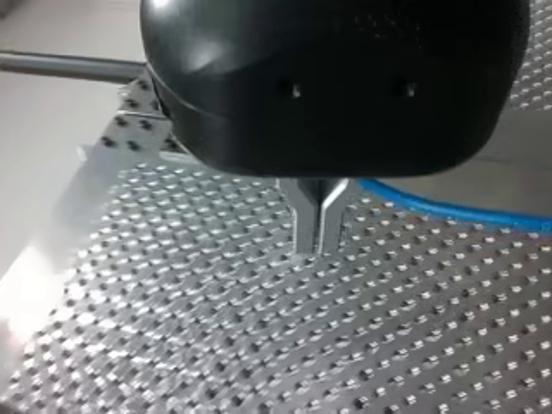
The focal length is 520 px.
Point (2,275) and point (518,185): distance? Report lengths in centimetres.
My estimate is 44.7 cm.
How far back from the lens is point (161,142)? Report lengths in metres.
It's about 0.530 m away.
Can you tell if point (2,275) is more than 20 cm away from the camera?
yes
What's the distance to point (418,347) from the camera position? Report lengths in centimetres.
Point (418,347) sits about 36.2 cm away.
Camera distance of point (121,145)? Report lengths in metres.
Approximately 0.536 m.
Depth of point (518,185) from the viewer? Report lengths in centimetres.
Somewhere near 43.6 cm.
